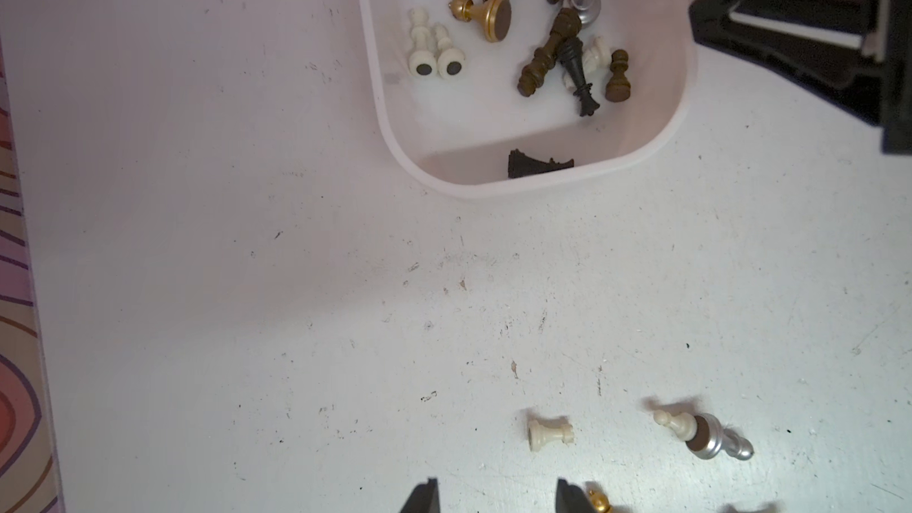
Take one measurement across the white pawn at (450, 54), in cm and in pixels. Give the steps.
Physical span ≈ 3.1 cm
Opposite edges: (447, 30), (453, 76)
Span in pixels = √((453 − 447)² + (76 − 30)²) = 46 px
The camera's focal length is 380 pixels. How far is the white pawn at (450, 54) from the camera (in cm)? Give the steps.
Distance = focal length × physical span ÷ span in pixels = 380 × 3.1 ÷ 46 = 25.6 cm
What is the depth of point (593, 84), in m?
0.252
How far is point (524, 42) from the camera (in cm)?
25.6
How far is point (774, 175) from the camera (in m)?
0.246
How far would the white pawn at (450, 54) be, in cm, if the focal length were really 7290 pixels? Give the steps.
Distance = focal length × physical span ÷ span in pixels = 7290 × 3.1 ÷ 46 = 491.3 cm
